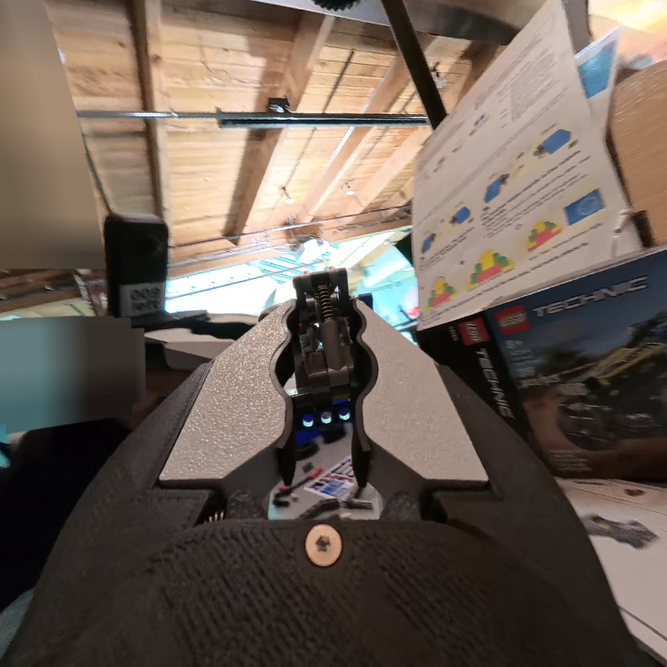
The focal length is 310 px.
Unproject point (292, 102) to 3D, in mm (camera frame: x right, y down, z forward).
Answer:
(-423, -2304, 3042)

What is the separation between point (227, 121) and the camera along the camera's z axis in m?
2.722

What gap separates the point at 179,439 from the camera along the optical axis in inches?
2.74

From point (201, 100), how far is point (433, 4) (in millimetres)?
2090

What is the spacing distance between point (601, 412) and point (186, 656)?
26.9 centimetres

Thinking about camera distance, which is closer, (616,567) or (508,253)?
(616,567)

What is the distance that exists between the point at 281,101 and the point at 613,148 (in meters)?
3.461

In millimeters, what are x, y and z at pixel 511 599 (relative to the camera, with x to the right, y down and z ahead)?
(25, 38, 45)

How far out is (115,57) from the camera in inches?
89.29

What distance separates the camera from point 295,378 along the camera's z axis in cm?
13.4

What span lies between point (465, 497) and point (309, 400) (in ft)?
0.231

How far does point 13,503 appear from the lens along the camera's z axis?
266mm

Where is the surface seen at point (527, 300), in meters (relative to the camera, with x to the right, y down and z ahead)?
(0.141, -0.025, 0.231)

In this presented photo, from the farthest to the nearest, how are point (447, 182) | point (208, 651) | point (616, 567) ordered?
point (447, 182) → point (616, 567) → point (208, 651)

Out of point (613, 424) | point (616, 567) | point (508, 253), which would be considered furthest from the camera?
point (508, 253)

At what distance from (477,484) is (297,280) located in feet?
0.329

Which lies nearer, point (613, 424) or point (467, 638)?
point (467, 638)

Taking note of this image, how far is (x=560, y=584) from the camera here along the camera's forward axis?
50 millimetres

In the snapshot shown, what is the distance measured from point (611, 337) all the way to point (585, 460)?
0.303 feet

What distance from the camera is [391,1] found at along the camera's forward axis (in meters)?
0.805

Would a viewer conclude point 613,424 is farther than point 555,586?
Yes

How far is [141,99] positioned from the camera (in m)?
2.674

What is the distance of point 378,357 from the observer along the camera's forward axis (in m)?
0.097
